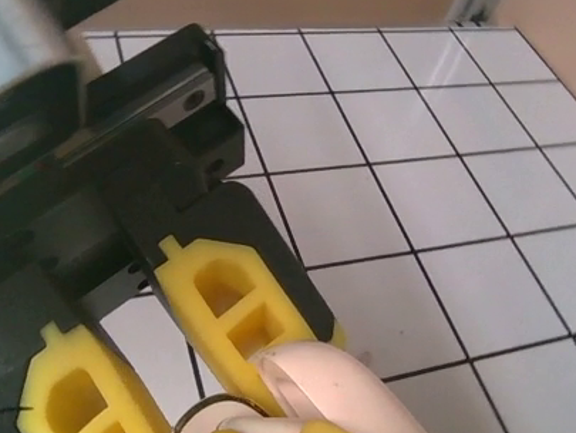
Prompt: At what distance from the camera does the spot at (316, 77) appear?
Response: 23.4 inches

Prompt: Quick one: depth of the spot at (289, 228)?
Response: 18.1 inches

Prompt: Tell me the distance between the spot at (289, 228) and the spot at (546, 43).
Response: 17.9 inches

